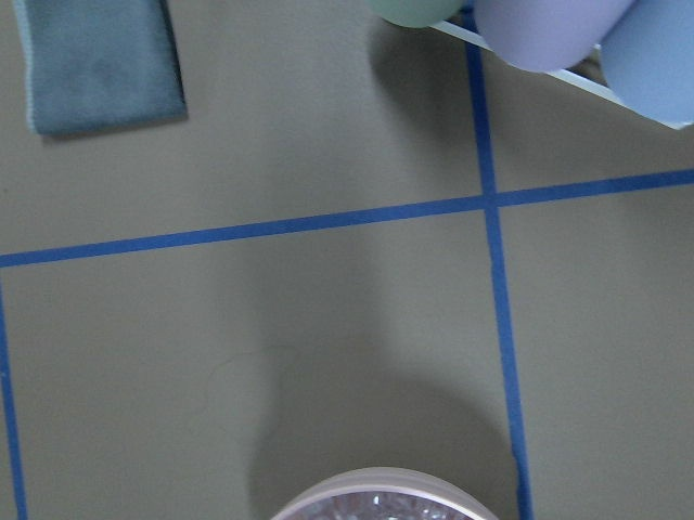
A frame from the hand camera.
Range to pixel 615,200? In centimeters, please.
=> 34.1cm
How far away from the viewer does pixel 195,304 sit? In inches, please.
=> 15.2in
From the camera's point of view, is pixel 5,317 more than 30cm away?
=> yes
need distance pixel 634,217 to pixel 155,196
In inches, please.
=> 13.7in
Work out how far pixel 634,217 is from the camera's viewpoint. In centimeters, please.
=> 33.9cm
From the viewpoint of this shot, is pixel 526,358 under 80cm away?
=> yes
